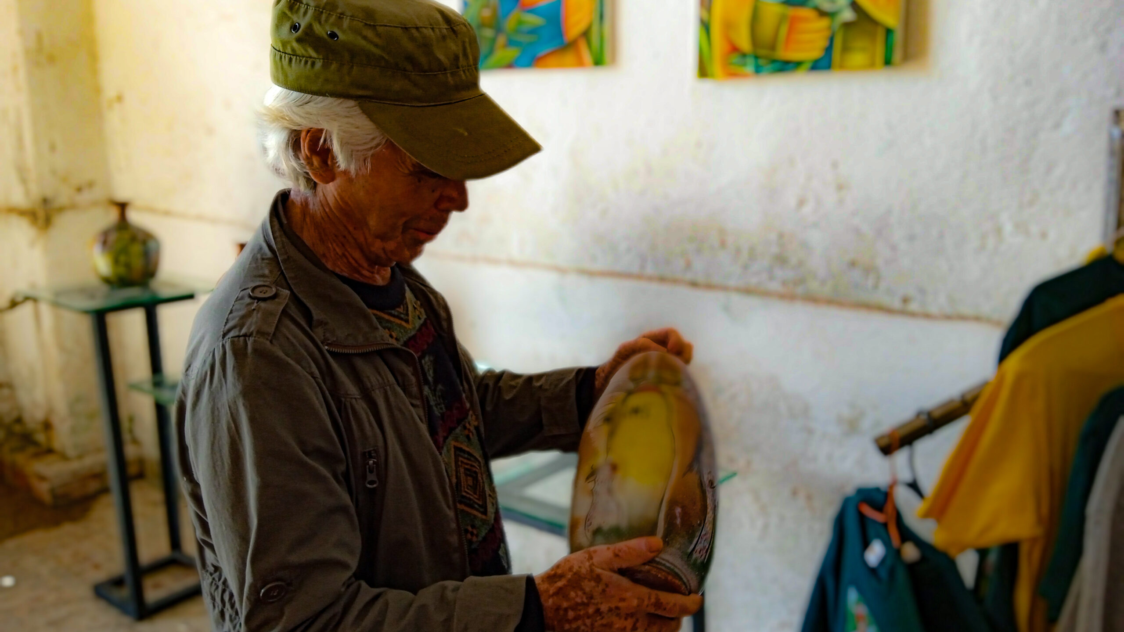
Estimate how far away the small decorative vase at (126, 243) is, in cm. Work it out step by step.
Edges: (125, 201), (125, 287)
Actual size ~ 29.0 cm
Size in pixels = 287 - 201 = 86 px
Focal length ~ 900 px
Depth = focal length * actual size / size in pixels = 900 * 29.0 / 86 = 303.5 cm
